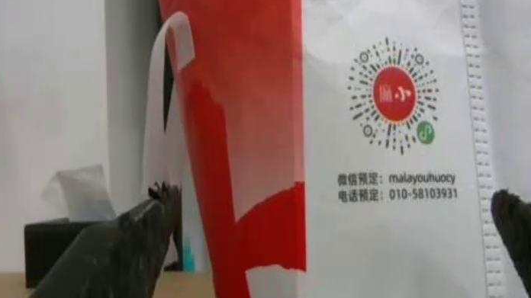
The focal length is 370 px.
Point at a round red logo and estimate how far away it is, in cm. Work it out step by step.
Location: (394, 89)
Opposite edges: (373, 94), (415, 94)
Size in the image = 415 - 373 = 42 px
Real size ≈ 2.2 cm
Distance = focal length · real size / size in the image = 370 · 2.2 / 42 = 19.4 cm
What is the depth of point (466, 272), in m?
0.183
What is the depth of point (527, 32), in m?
0.194
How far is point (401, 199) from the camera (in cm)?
18.4
